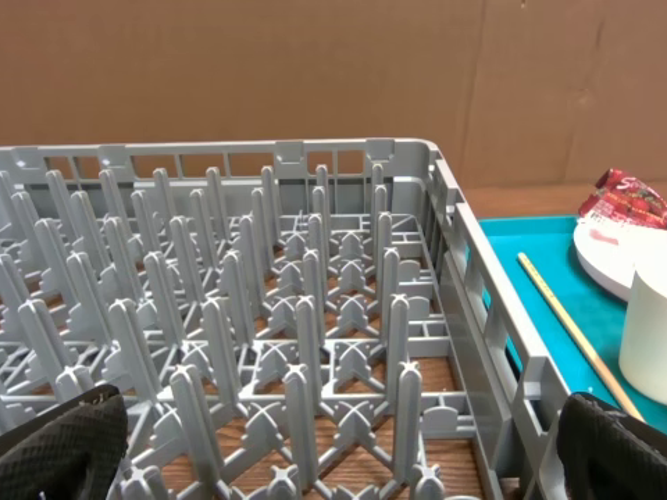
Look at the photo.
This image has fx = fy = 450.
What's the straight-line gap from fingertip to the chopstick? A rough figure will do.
12 inches

